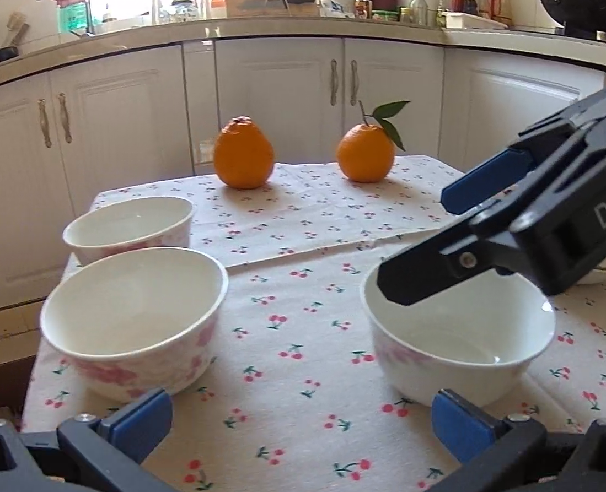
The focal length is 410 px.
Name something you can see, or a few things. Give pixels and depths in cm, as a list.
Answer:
- cherry-print tablecloth [296, 312]: 28.7 cm

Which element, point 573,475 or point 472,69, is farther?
point 472,69

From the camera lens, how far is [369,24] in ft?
3.52

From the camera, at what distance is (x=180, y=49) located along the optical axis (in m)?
0.98

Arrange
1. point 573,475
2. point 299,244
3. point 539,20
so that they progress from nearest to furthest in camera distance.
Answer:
point 573,475 < point 299,244 < point 539,20

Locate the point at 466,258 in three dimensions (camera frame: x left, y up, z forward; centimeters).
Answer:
(-4.9, -0.3, 11.7)

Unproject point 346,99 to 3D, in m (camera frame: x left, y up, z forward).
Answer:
(-0.130, 0.451, 1.200)

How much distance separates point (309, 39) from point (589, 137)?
1.13 m

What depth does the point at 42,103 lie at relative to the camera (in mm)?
896

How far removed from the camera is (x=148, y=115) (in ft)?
3.37

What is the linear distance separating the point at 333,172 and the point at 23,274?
1028 mm

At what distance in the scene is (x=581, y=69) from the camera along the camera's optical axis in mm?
744

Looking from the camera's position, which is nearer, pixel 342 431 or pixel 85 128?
pixel 342 431

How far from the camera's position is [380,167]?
0.54 metres

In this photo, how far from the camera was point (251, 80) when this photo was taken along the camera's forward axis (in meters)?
1.09

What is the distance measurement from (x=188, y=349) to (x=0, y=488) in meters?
0.14

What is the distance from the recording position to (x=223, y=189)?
530 mm

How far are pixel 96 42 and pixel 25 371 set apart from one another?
79.3 cm
